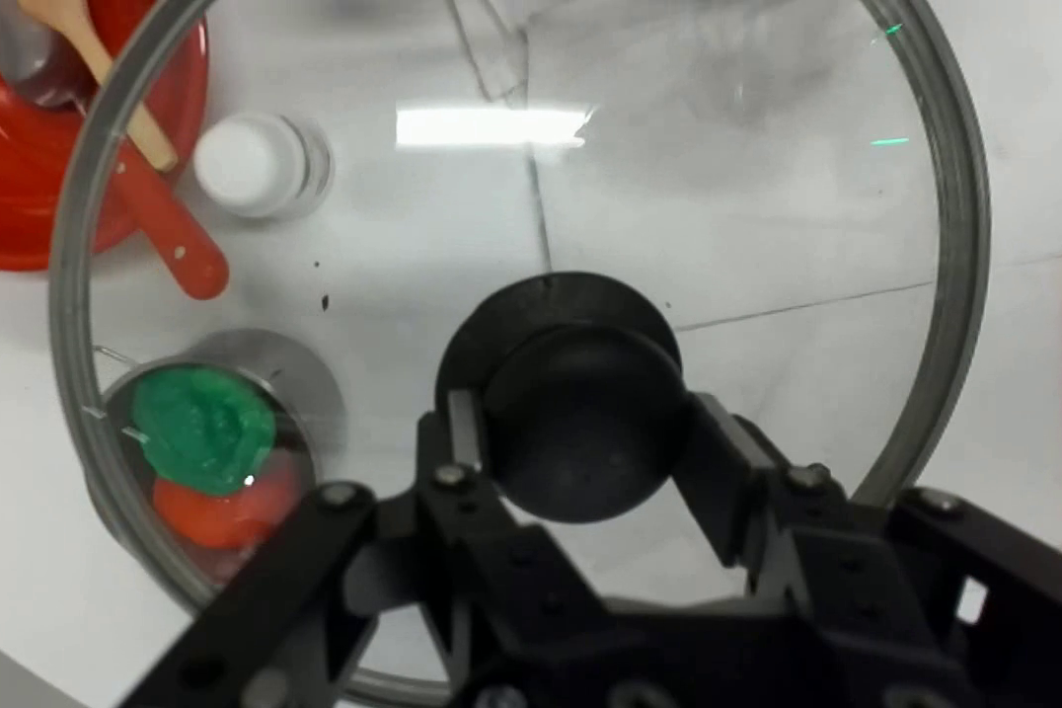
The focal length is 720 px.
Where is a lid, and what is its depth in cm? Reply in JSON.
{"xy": [708, 149], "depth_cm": 30.5}
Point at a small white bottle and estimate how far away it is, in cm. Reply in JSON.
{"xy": [261, 156], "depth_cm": 25.9}
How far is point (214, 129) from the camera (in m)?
0.256
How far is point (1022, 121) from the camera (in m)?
0.291
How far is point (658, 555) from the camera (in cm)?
35.1
